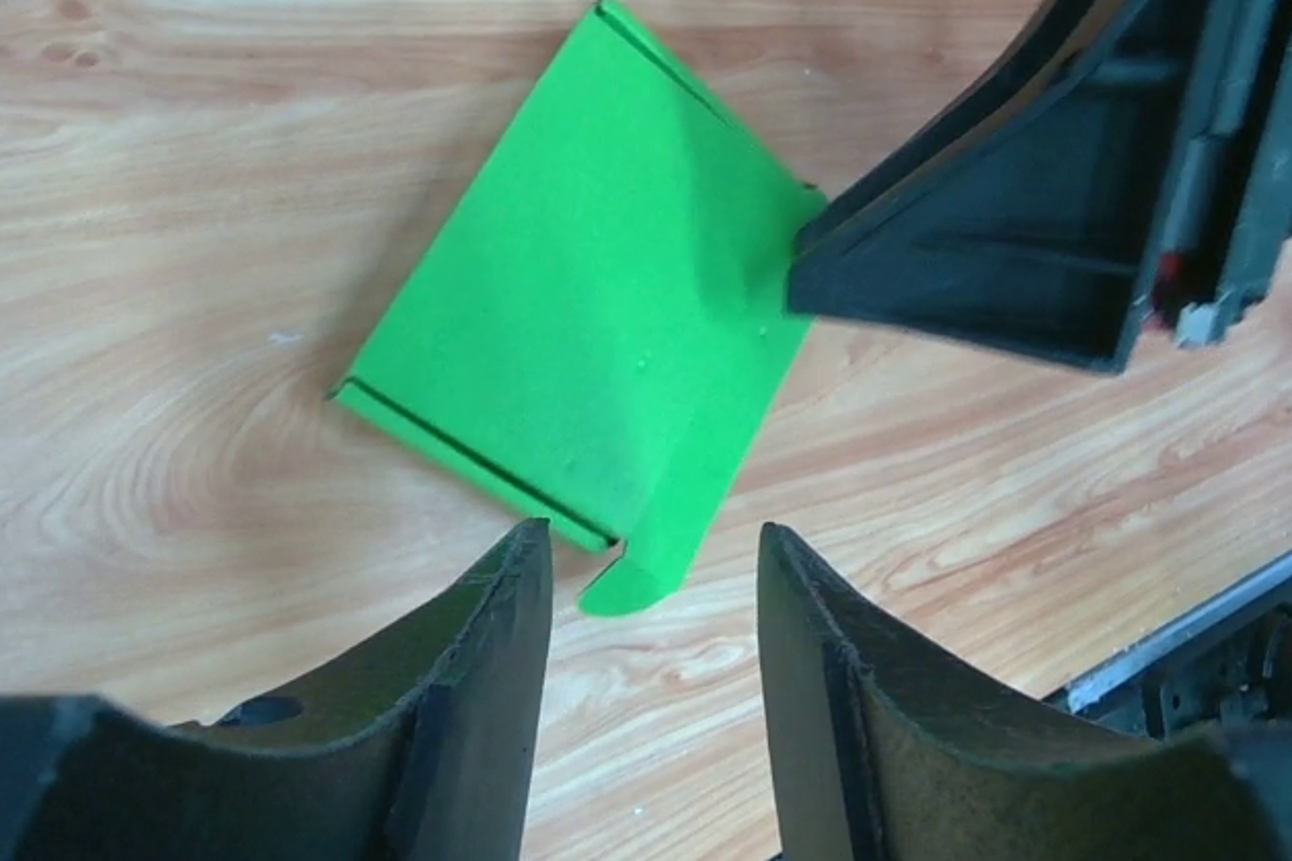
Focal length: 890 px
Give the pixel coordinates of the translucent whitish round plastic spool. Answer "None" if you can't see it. None
